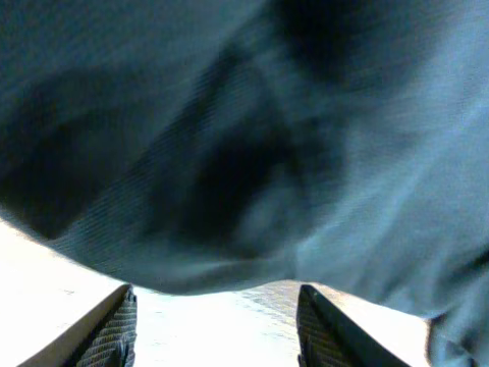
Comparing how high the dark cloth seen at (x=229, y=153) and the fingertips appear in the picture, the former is higher.
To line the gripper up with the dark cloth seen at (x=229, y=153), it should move 0.2 inches to the right and 1.2 inches up.
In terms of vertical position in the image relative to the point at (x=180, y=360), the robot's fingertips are further up.
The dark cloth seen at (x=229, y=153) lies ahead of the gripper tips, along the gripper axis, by 1.6 inches.
